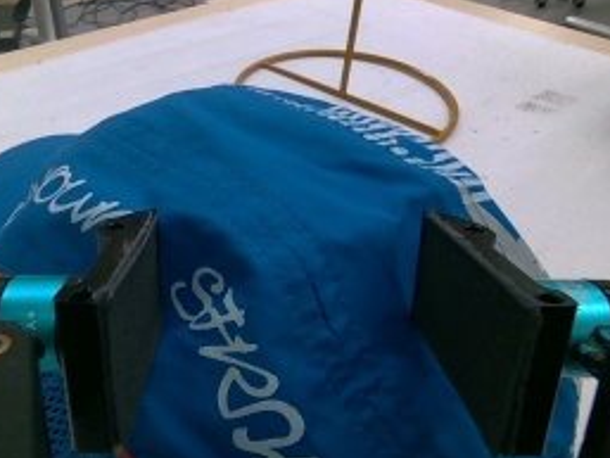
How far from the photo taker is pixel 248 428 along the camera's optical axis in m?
0.099

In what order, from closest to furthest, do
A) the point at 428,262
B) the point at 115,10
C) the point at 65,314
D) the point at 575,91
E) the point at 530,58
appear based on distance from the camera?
the point at 65,314
the point at 428,262
the point at 575,91
the point at 530,58
the point at 115,10

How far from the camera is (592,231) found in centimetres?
29.0

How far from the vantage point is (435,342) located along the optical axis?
9.3 cm

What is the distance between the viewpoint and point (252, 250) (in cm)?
10.5

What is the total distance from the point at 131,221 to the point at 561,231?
25.6 cm

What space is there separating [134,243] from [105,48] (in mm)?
386

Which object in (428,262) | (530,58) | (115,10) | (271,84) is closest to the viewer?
(428,262)

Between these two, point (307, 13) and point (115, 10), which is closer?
point (307, 13)

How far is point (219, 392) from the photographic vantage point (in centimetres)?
10.1

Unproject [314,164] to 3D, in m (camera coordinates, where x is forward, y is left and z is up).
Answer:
(0.129, -0.002, 0.016)

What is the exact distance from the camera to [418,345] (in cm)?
9.7

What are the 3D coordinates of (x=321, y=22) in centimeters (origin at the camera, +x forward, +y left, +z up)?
(49.7, -1.4, 19.8)

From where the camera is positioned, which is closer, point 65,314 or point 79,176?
point 65,314

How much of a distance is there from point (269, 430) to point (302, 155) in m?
0.066

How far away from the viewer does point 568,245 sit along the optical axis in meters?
0.278

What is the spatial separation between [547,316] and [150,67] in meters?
0.378

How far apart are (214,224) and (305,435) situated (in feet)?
0.143

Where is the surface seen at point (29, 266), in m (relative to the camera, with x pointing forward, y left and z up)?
(0.105, 0.059, -0.008)

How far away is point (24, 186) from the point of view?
220 mm

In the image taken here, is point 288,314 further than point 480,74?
No

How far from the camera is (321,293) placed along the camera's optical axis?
0.106 meters
